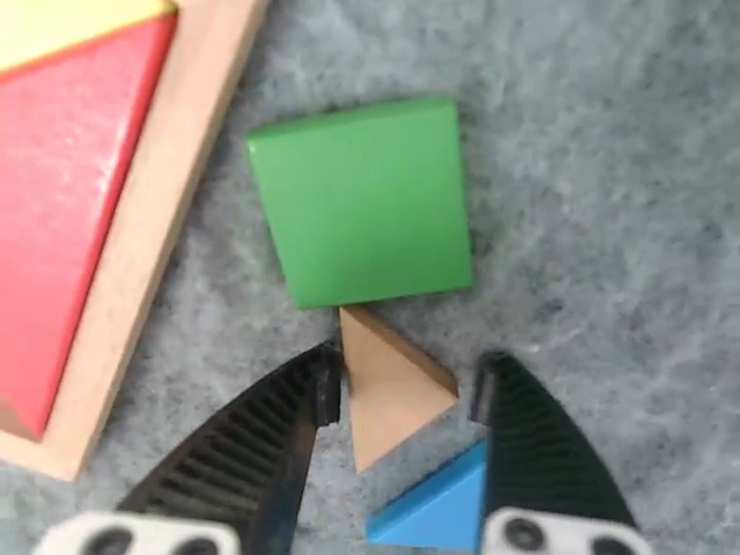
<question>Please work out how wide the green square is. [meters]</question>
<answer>approx. 0.037m</answer>
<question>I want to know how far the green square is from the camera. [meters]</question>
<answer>approx. 0.095m</answer>
